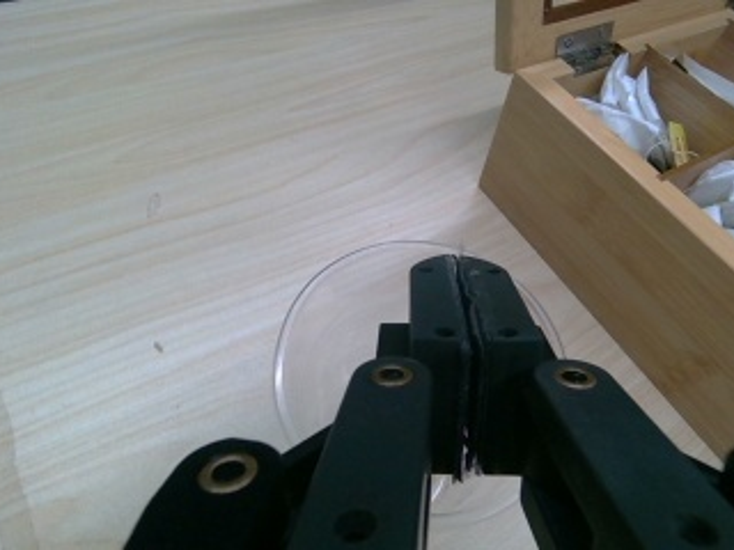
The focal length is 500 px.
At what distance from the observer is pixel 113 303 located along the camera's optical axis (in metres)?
0.23

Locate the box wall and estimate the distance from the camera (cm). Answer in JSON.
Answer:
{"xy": [615, 230], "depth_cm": 20.2}

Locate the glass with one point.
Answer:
(317,333)

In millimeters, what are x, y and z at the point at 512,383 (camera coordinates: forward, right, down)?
(80, 24, 18)

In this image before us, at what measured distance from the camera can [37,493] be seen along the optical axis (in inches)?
7.34

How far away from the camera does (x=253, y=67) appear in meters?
0.34

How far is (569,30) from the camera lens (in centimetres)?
22.5

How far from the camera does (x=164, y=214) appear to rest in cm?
26.1

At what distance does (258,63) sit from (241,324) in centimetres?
19.8

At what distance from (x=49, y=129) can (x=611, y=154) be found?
294mm

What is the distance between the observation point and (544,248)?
0.25 metres

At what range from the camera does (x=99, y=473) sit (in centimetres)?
19.1

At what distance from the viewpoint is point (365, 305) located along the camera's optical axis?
0.766ft

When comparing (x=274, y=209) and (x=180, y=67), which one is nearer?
(x=274, y=209)

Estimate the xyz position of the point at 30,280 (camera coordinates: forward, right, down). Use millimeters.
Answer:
(236, -150, 3)

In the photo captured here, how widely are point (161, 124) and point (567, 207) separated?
23.1 centimetres

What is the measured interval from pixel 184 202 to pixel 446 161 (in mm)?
146

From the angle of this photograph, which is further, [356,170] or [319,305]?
[356,170]

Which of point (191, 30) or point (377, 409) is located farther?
point (191, 30)
